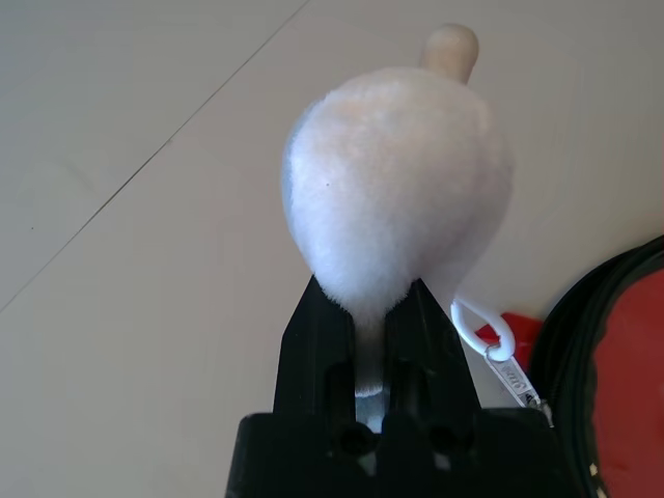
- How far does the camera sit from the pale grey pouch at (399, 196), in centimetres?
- Depth: 9.4 cm.
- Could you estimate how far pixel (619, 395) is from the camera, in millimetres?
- It's about 161 mm away.
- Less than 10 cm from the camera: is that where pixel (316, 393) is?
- yes
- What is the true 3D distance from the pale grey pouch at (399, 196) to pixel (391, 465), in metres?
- It's about 0.057 m.
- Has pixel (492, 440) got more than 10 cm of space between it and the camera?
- no
